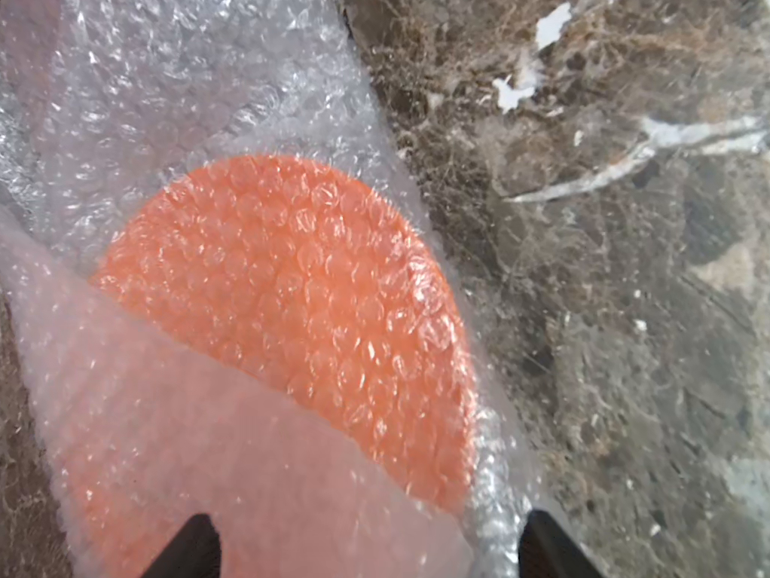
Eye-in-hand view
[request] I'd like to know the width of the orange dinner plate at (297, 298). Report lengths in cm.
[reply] 6.3 centimeters
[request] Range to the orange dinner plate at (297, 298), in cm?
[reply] 15.8 centimeters
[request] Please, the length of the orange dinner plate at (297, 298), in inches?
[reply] 4.7 inches
